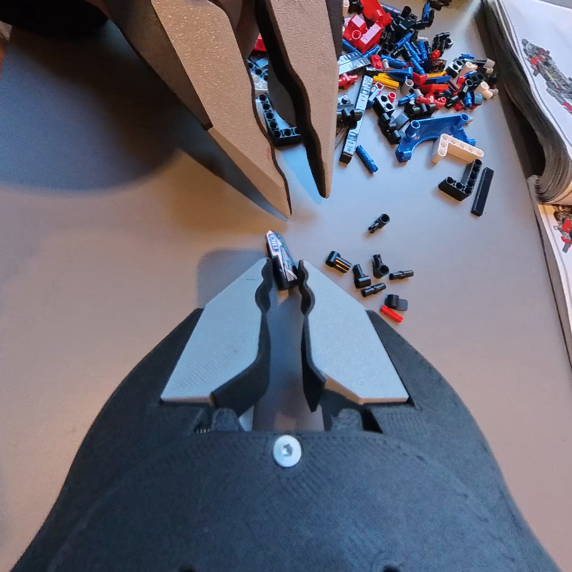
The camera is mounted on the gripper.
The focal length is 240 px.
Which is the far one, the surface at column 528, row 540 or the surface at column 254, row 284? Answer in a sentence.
In this photo, of the surface at column 528, row 540 and the surface at column 254, row 284, the more distant one is the surface at column 254, row 284.
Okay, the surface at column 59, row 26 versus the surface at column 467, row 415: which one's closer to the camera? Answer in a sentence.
Between the surface at column 59, row 26 and the surface at column 467, row 415, the one closer to the camera is the surface at column 467, row 415.
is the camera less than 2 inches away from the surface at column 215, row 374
No
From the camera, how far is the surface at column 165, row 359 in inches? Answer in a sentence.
In camera coordinates, the surface at column 165, row 359 has a depth of 2.9 inches.
